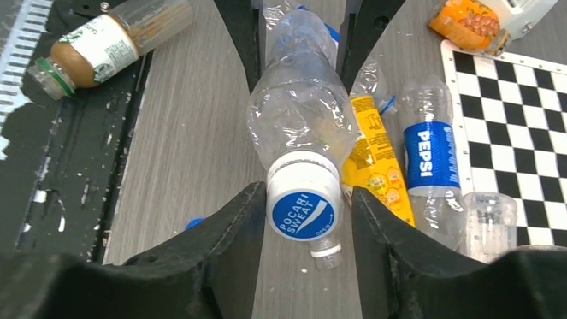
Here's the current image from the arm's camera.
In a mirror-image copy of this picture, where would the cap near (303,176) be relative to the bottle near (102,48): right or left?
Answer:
left
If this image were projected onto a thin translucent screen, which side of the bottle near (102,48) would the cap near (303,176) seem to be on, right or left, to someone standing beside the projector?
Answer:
right
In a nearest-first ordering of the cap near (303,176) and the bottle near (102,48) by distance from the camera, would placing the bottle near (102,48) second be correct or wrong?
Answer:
correct
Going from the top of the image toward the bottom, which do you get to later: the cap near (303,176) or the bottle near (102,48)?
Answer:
the cap
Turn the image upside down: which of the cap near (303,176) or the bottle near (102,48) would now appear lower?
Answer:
the bottle
